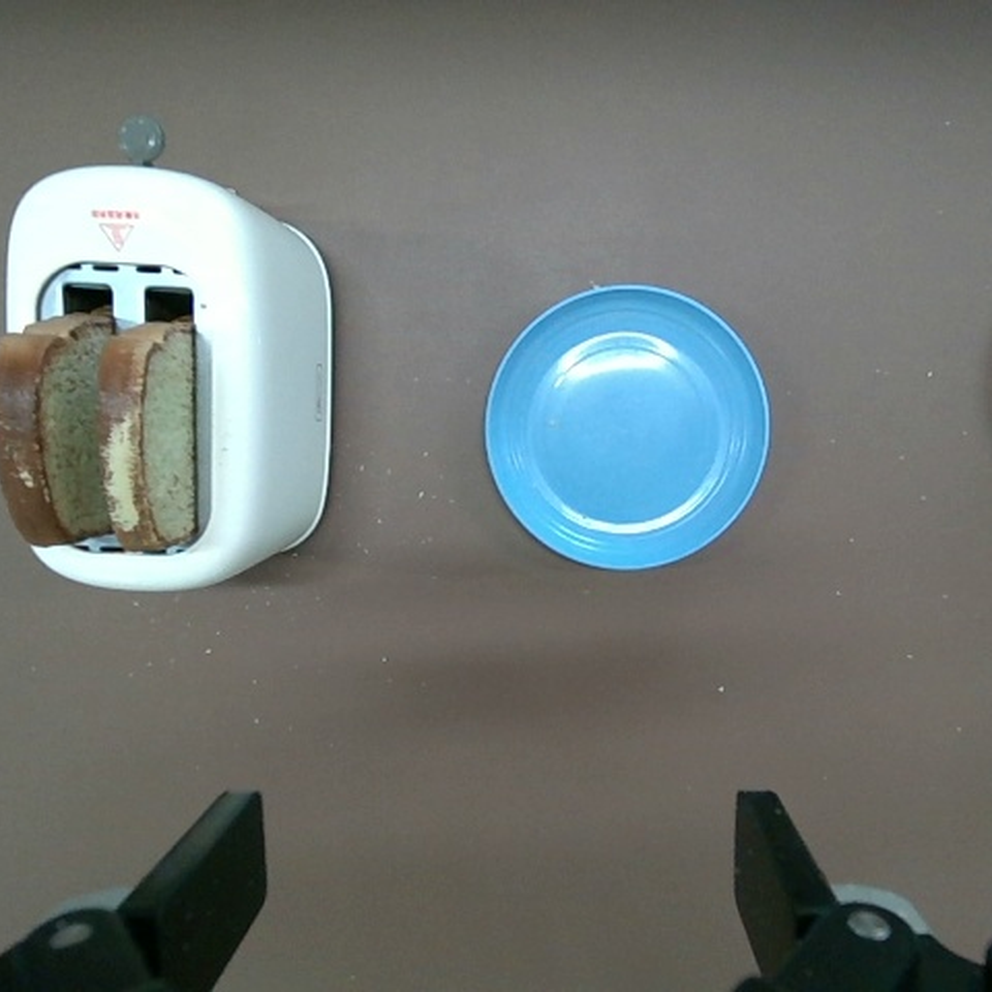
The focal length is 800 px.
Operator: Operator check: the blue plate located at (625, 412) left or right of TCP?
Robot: right
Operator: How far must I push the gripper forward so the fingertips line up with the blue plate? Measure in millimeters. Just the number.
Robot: 421
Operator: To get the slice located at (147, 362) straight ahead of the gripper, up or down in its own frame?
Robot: up
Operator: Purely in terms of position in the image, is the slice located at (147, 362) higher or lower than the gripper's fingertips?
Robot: higher
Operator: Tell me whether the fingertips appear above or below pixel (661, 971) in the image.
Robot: above
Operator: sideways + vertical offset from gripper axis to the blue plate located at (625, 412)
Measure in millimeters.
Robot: right: 61 and up: 92
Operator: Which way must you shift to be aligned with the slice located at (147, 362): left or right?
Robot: left
